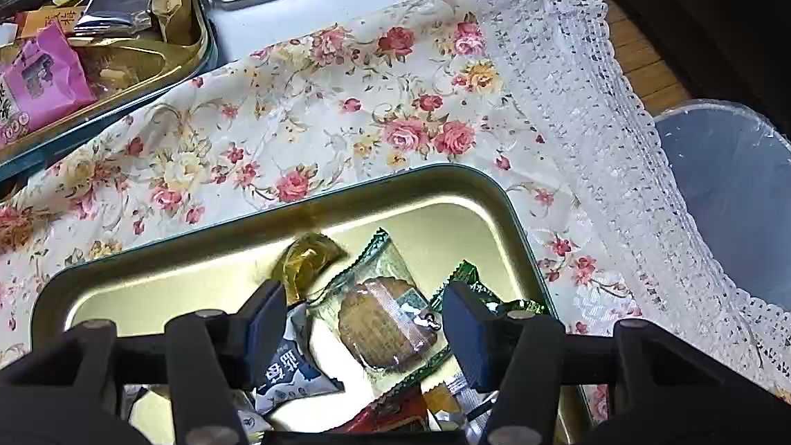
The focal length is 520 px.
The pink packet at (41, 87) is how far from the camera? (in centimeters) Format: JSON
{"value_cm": 33.4}

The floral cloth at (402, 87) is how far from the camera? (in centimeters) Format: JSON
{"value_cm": 36.2}

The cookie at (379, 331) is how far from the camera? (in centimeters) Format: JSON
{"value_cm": 25.9}

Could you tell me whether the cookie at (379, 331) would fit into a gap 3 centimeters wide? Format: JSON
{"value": false}

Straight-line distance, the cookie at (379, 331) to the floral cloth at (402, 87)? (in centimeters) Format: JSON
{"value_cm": 17.6}

